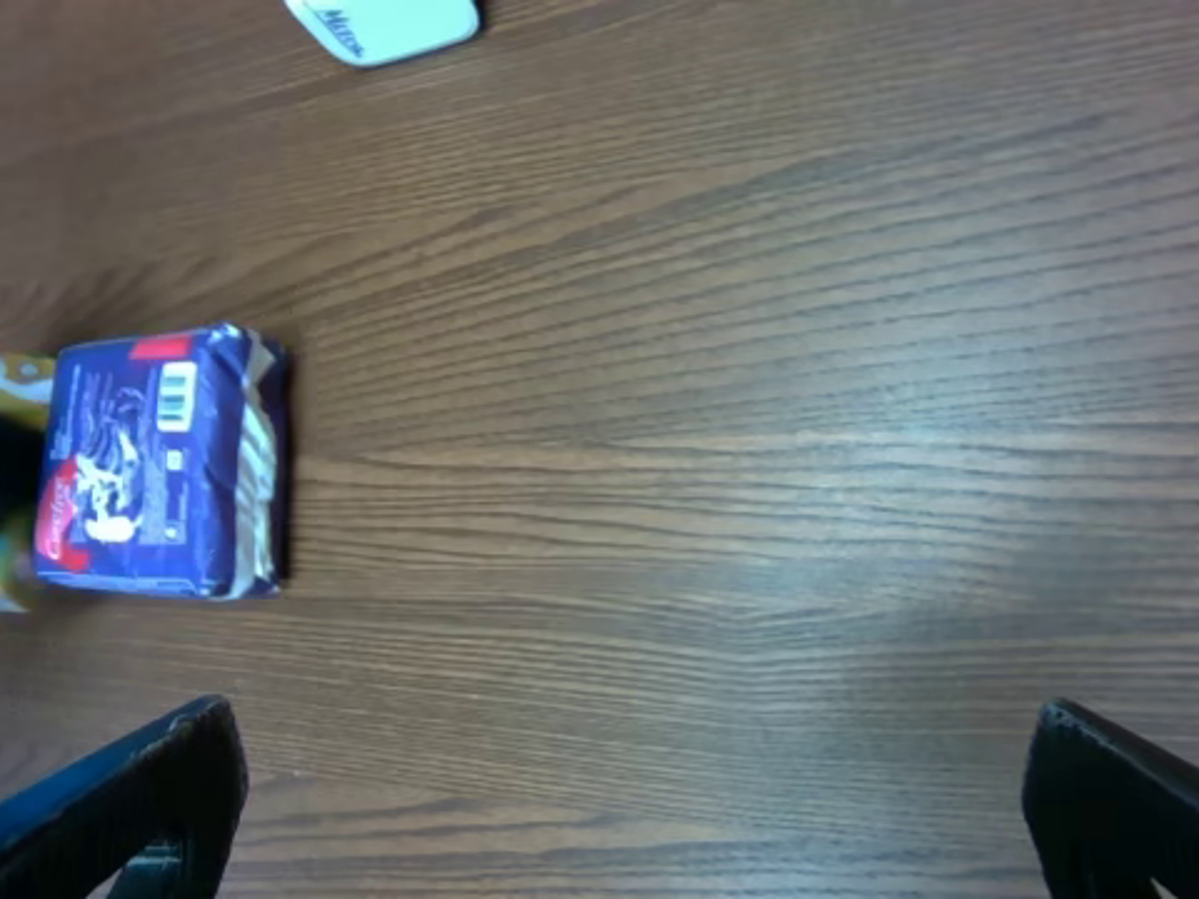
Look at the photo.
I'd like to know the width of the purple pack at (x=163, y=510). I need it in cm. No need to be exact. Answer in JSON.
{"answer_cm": 12}
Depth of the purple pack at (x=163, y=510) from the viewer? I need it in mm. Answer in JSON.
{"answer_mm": 385}
